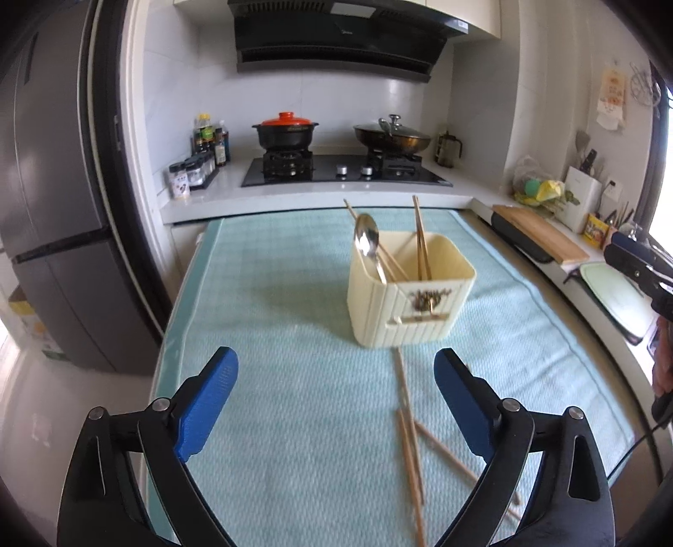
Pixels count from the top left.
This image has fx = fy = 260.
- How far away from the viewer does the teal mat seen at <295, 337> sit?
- About 14.9 inches
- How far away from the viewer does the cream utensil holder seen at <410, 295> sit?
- About 12.0 inches
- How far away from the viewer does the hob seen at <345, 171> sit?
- About 31.9 inches
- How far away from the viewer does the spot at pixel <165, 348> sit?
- About 13.2 inches
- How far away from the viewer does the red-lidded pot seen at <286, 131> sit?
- About 30.6 inches
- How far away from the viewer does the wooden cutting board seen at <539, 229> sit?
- About 22.9 inches
